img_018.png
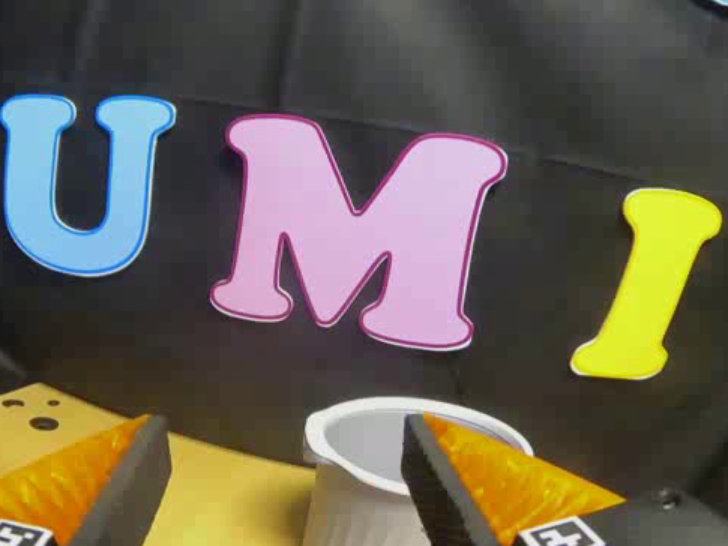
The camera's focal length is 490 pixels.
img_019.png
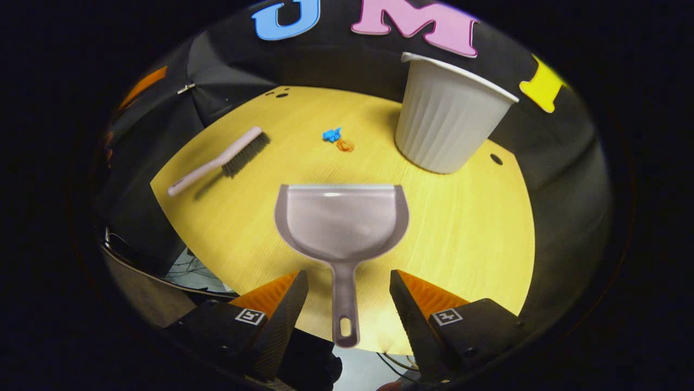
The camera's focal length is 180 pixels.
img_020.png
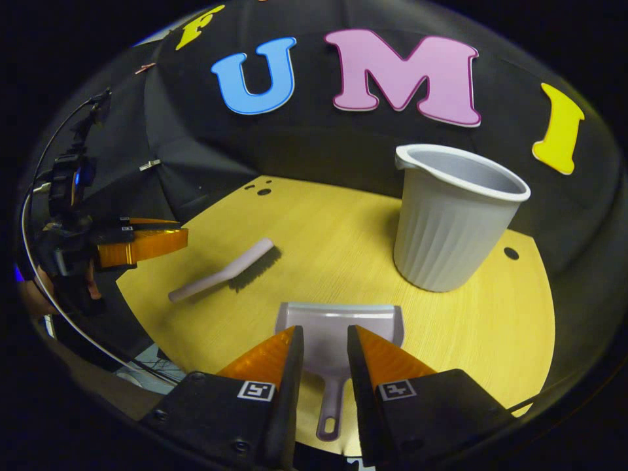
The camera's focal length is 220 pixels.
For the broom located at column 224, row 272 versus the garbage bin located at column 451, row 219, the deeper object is the broom.
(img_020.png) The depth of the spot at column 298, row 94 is 0.42 metres.
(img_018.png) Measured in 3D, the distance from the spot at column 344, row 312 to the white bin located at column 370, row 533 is 0.30 metres.
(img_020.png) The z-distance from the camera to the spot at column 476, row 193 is 0.17 metres.
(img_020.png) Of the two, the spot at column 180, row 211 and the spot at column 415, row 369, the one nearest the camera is the spot at column 415, row 369.
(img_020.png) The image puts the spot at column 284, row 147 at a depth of 0.60 metres.
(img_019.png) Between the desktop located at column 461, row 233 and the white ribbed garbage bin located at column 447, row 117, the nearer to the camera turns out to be the white ribbed garbage bin.
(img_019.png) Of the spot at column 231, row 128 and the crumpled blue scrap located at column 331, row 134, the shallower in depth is the crumpled blue scrap located at column 331, row 134.
